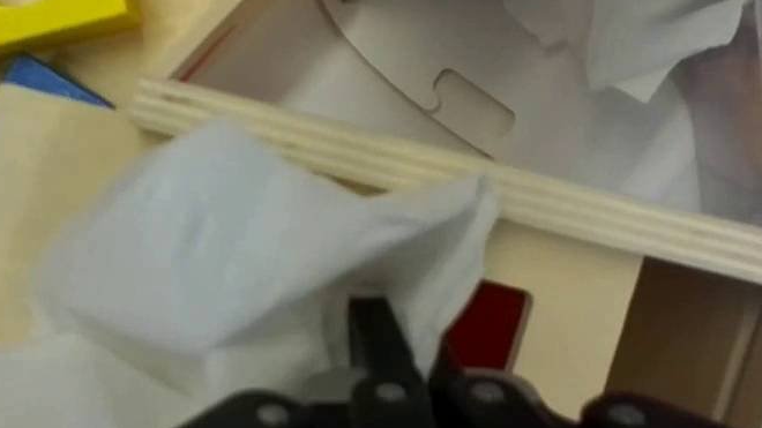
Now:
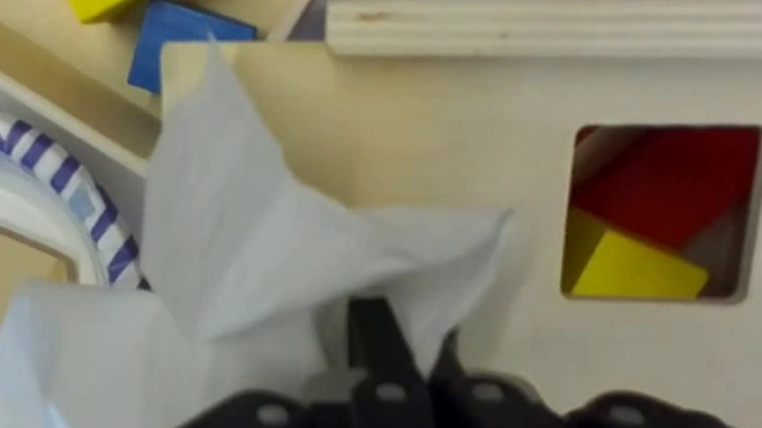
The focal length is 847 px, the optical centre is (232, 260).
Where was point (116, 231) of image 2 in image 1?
out of view
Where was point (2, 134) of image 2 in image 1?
out of view
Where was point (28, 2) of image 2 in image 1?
out of view
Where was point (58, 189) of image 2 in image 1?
out of view
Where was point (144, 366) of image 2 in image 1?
out of view
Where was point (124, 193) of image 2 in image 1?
out of view
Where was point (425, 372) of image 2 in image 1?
on the gripper
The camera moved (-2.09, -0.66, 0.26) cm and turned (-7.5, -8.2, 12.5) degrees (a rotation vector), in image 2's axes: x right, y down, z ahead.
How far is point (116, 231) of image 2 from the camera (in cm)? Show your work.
In image 1: out of view, so can't triangulate
Depth by eye ~ 27.0 cm
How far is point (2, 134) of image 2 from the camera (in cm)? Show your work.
In image 1: out of view, so can't triangulate
Depth by eye ~ 26.6 cm
